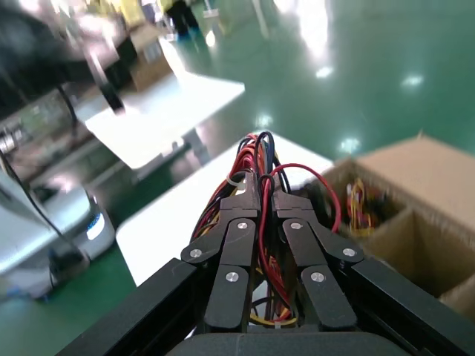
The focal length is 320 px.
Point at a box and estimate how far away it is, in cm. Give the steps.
Position in the image: (151, 70)
Opposite edges: (139, 28), (154, 83)
Apparent size = √((154 - 139)² + (83 - 28)²) = 57 px
True size ≈ 29.6 cm
Distance = focal length × true size / apparent size = 320 × 29.6 / 57 = 166.2 cm
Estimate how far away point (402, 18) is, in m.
2.829
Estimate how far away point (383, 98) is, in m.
2.083
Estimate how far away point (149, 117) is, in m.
1.550
